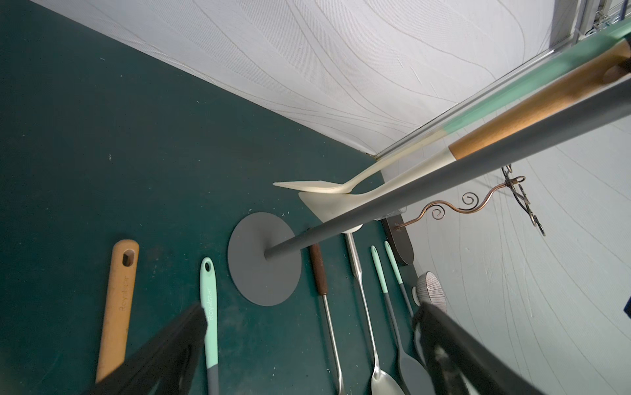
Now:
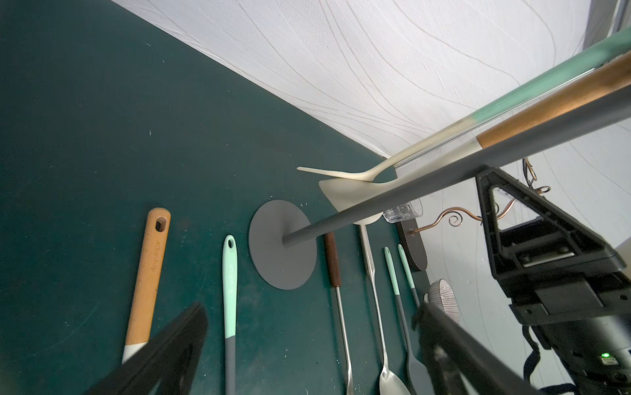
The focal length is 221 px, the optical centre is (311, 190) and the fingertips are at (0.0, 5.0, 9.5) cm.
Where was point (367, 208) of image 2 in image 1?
[349, 220]
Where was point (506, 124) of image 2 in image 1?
[477, 133]
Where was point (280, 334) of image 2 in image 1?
[267, 352]
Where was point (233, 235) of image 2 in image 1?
[210, 256]
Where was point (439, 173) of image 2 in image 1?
[415, 186]
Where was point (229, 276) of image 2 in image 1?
[208, 302]
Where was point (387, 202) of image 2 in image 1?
[368, 215]
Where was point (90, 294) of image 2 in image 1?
[49, 347]
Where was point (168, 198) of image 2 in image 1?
[134, 227]
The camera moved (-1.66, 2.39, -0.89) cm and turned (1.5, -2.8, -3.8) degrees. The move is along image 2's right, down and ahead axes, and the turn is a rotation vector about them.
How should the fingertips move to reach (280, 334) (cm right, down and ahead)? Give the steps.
In image 1: (267, 352)
Lens distortion: small
Without the rotation = (267, 352) rotated by (-1.5, 2.8, 3.8) degrees = (266, 356)
Shift in y = 356 - 334 = 22 px
Pixels from centre = 356 - 190 = 166 px
Depth = (focal length · move down - pixels from centre · move ahead) / shift = (221 · 2.39 - 166 · (-0.89)) / 22 = (528.19 - (-147.74)) / 22 = 675.93 / 22 = 30.7 cm
Right of the camera ≈ -4.3 cm
Down from the camera ≈ 18.7 cm
Offset = (right, down, depth) - fingertips = (-4.3, 18.7, 30.7) - (0.0, 5.0, 9.5) = (-4.3, 13.7, 21.2) cm
Would the fingertips close on that exact spot? no
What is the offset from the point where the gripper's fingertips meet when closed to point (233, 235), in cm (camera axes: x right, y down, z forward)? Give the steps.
In image 1: (210, 256)
Lens distortion: small
Without the rotation = (210, 256) rotated by (-1.5, 2.8, 3.8) degrees = (218, 254)
Shift in y = 254 - 235 = 19 px
Pixels from centre = 254 - 190 = 64 px
Depth = (focal length · move down - pixels from centre · move ahead) / shift = (221 · 2.39 - 64 · (-0.89)) / 19 = (528.19 - (-56.96)) / 19 = 585.15 / 19 = 30.8 cm
Right of the camera ≈ -10.9 cm
Down from the camera ≈ 5.8 cm
Offset = (right, down, depth) - fingertips = (-10.9, 5.8, 30.8) - (0.0, 5.0, 9.5) = (-10.9, 0.8, 21.3) cm
Would the fingertips close on that exact spot? no
